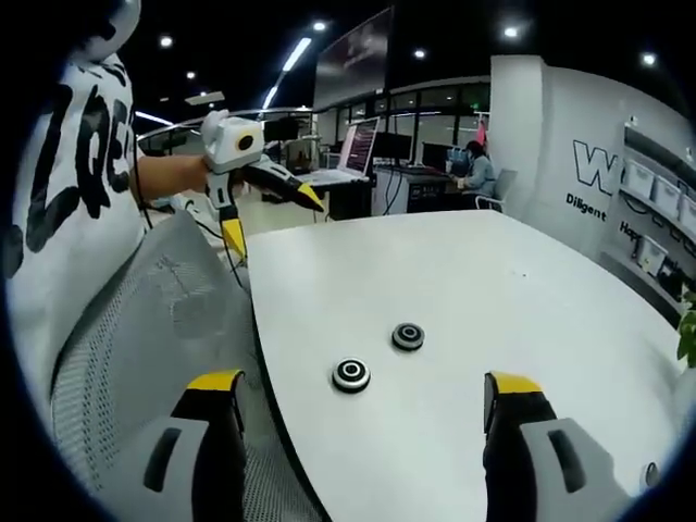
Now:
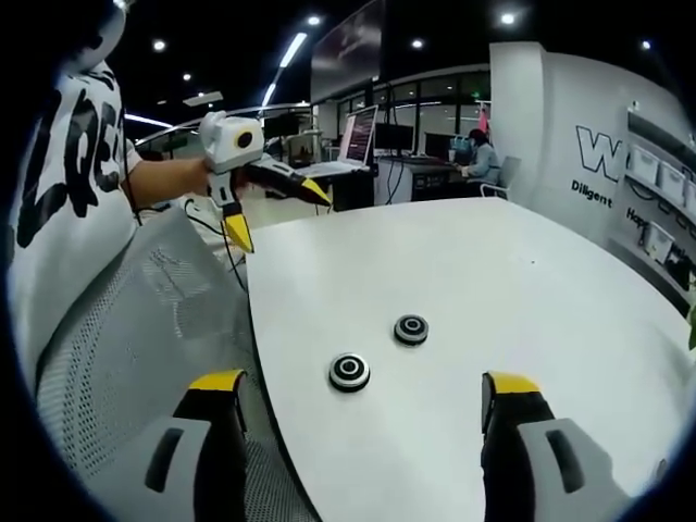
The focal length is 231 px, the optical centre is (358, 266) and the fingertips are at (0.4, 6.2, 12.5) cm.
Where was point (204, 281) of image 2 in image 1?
[207, 282]
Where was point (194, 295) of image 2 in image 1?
[196, 295]
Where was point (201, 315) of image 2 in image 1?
[203, 316]
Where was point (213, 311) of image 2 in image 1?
[215, 312]
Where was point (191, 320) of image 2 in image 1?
[193, 320]
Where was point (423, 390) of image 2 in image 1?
[419, 393]
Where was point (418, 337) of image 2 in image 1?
[414, 344]
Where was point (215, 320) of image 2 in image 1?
[216, 320]
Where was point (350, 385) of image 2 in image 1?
[353, 387]
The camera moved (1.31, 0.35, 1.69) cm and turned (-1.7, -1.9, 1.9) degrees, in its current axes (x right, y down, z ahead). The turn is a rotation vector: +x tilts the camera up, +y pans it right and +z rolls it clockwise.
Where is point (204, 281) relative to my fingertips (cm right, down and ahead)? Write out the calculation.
Same point in image 1: (207, 282)
Lens distortion: too large to triangulate
Depth: about 25.5 cm
Right of the camera: about -20.3 cm
Down from the camera: about 1.9 cm
From the fingertips = (right, down, depth) - fingertips = (-20.3, 1.9, 25.5) - (0.4, 6.2, 12.5) = (-20.7, -4.3, 13.0) cm
Between the fingers? no
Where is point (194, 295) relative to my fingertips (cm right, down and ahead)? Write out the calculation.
Same point in image 1: (196, 295)
Lens distortion: too large to triangulate
Depth: about 22.3 cm
Right of the camera: about -19.7 cm
Down from the camera: about 3.4 cm
From the fingertips = (right, down, depth) - fingertips = (-19.7, 3.4, 22.3) - (0.4, 6.2, 12.5) = (-20.1, -2.8, 9.8) cm
Between the fingers? no
